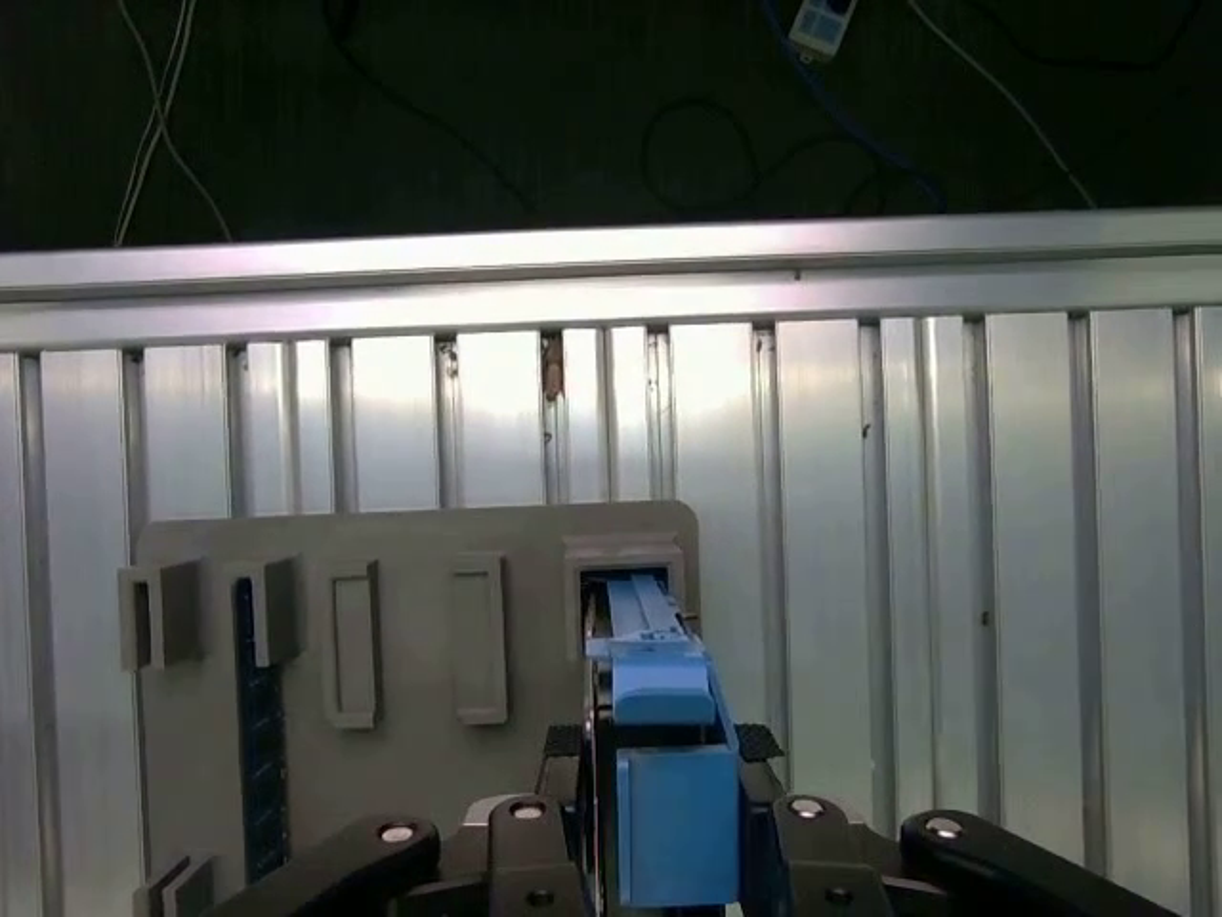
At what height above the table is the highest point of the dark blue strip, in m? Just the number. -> 0.031
